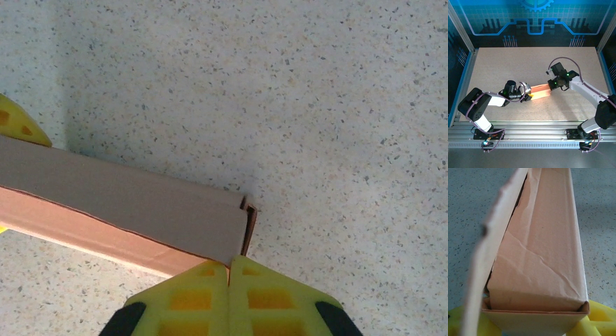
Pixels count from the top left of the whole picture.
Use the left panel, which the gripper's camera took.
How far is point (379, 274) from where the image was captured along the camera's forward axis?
21.2cm

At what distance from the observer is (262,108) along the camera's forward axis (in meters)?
0.222

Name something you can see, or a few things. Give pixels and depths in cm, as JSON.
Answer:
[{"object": "paper box", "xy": [140, 202], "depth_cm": 11.0}]

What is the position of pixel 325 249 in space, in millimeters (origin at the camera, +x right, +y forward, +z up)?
(80, 216, -62)

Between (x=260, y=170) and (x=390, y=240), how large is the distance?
115 mm

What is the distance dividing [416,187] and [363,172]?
4.2cm

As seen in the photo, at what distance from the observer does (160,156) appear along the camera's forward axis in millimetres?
229

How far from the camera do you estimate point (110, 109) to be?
0.234 metres

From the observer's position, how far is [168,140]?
22.9cm

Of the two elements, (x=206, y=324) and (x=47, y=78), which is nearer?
(x=206, y=324)

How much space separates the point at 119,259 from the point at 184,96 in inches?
6.11

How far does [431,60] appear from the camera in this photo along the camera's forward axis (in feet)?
0.692

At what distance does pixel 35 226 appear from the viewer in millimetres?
116

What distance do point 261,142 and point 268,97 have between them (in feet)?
0.121

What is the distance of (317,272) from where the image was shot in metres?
0.216

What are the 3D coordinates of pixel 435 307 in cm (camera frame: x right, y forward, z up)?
(16.1, 20.8, -10.5)

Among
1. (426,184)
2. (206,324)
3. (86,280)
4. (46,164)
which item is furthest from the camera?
(86,280)
